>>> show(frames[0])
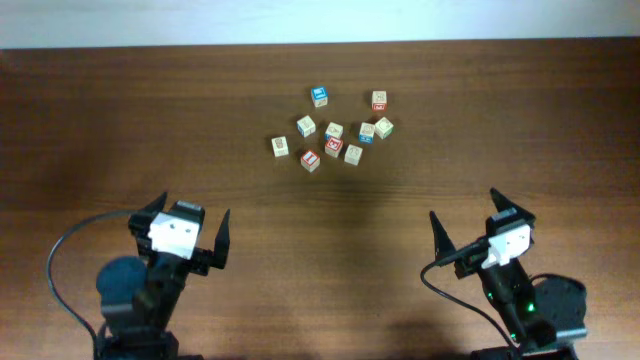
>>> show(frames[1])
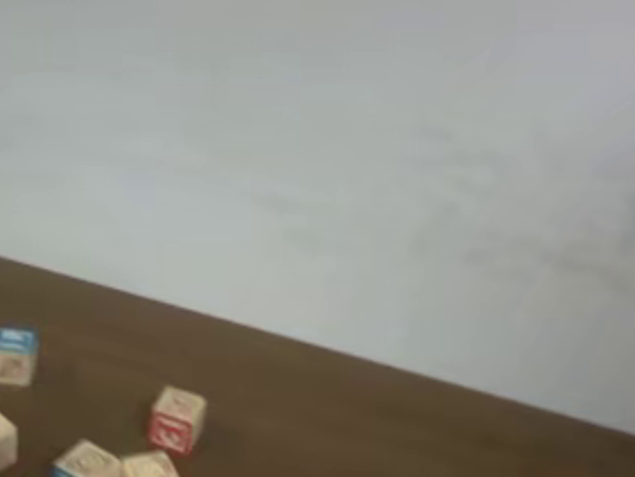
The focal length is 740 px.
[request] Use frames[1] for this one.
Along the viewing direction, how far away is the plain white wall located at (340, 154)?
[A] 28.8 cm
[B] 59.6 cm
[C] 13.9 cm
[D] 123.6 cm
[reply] [B]
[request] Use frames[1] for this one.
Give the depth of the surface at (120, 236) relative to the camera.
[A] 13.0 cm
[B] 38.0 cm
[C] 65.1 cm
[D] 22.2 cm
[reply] [C]
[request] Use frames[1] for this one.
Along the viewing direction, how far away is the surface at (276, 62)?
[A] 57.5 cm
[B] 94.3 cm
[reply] [A]
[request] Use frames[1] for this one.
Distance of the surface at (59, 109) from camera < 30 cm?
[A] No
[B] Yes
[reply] [A]
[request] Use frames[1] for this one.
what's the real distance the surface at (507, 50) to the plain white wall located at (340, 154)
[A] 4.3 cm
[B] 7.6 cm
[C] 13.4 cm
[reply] [C]
